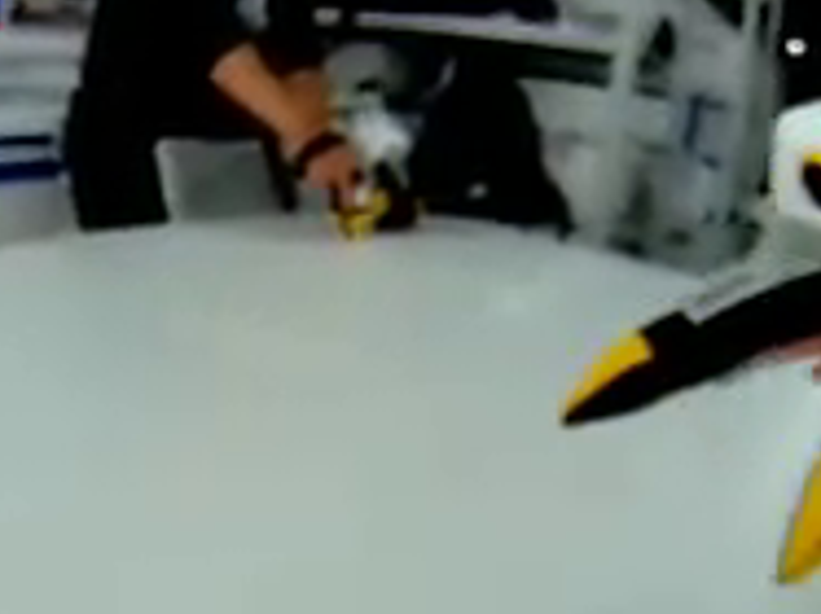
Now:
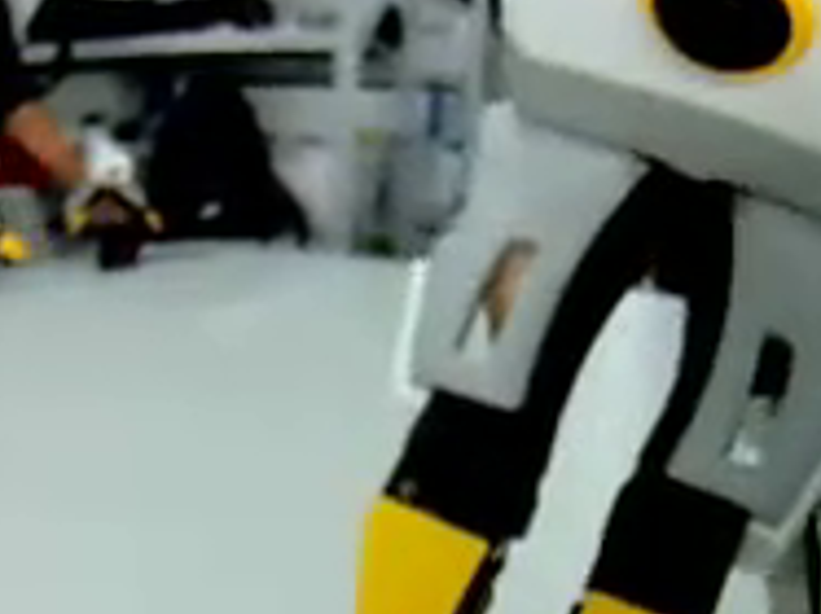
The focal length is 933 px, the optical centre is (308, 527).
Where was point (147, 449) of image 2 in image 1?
[441, 389]
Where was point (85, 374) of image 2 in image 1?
[377, 319]
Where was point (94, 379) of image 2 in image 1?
[386, 324]
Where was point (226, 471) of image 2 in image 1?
[513, 419]
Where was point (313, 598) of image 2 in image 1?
[593, 531]
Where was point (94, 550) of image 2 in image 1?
[401, 462]
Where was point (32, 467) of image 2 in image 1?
[339, 387]
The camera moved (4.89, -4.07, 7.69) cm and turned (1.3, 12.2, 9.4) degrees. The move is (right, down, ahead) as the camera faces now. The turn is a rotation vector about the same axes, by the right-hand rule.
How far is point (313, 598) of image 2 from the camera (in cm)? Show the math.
In image 1: (593, 531)
Lens distortion: too large to triangulate
Estimated depth: about 48.8 cm
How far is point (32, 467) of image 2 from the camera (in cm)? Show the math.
In image 1: (339, 387)
Lens distortion: too large to triangulate
Estimated depth: about 64.5 cm
